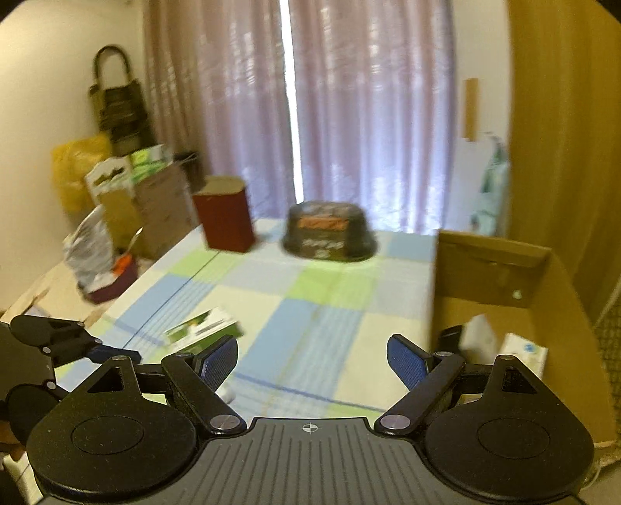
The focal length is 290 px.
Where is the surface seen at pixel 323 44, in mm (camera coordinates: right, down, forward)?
(66, -1085, 1100)

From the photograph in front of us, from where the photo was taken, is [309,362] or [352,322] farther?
[352,322]

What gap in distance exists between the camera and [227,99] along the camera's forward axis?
137.3 centimetres

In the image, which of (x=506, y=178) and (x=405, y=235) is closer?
(x=506, y=178)

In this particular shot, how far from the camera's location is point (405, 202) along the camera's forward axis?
1.429 m

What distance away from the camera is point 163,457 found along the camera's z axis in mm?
40

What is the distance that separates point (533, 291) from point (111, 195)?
1.454 metres

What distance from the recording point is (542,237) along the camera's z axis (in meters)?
0.537

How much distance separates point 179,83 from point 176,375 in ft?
6.412

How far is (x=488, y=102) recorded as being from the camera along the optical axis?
1.876 ft

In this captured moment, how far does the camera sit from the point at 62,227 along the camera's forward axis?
3.989ft

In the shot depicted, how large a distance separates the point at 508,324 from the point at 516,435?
0.455 metres

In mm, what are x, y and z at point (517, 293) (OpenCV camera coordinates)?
(353, 40, 401)

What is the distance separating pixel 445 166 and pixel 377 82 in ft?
1.709

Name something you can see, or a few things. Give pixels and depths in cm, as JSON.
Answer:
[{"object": "dark red box", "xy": [225, 220], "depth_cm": 59.1}, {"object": "open cardboard box", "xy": [543, 310], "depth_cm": 34.7}, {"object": "black bowl-shaped container", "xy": [330, 235], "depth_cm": 56.4}]

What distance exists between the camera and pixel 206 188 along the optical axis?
582 mm

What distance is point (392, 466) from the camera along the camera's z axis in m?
0.042

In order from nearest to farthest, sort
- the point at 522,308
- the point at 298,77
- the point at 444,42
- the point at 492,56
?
the point at 522,308
the point at 492,56
the point at 444,42
the point at 298,77
